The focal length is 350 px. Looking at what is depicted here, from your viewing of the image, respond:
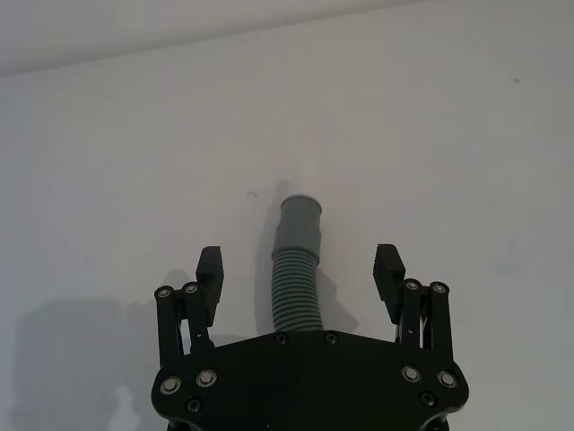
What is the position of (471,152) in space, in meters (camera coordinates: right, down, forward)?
(0.130, -0.045, 0.245)

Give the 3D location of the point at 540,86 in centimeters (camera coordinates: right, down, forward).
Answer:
(20.7, -10.6, 28.4)

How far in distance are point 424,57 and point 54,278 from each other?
1.072ft

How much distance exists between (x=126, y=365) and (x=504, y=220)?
0.760 ft

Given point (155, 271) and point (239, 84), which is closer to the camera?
point (155, 271)

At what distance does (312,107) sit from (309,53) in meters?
0.070

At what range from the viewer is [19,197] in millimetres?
233

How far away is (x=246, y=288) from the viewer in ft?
0.655

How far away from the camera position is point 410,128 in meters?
0.258

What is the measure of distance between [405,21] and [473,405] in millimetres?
325

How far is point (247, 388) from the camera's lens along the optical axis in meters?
0.095

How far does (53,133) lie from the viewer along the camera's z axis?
26.0 centimetres

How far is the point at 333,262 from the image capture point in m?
0.203

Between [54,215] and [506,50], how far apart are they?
383mm

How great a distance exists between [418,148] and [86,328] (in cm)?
23.6

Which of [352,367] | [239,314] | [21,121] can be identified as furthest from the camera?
[21,121]

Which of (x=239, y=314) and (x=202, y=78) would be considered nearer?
(x=239, y=314)

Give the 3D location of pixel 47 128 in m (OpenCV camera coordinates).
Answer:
(-0.179, -0.066, 0.262)

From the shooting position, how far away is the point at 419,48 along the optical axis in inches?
12.29

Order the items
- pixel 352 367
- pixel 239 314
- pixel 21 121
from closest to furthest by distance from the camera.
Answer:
pixel 352 367, pixel 239 314, pixel 21 121

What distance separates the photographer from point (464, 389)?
9.4 centimetres

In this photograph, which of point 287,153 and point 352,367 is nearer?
point 352,367

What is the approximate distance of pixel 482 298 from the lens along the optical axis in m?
0.187
